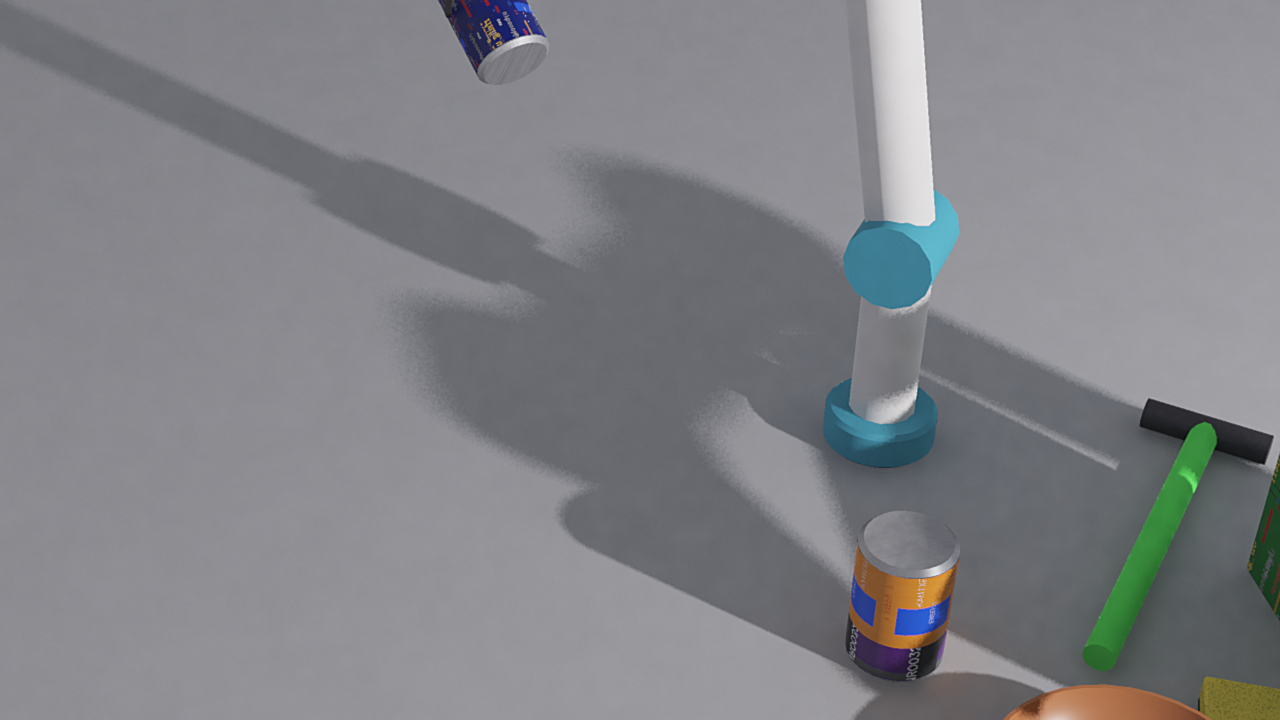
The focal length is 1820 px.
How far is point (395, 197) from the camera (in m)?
1.927
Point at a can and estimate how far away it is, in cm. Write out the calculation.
Pixel: (901, 595)
Edges: (892, 680), (913, 511)
Size in the image = sqrt((913 - 892)**2 + (680 - 511)**2) = 170 px
Actual size ~ 12.6 cm
Distance = focal length * actual size / size in the image = 1820 * 12.6 / 170 = 134.9 cm
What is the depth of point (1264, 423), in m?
1.635
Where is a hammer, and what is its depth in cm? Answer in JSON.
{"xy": [1166, 515], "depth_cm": 148.4}
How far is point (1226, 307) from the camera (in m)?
1.792
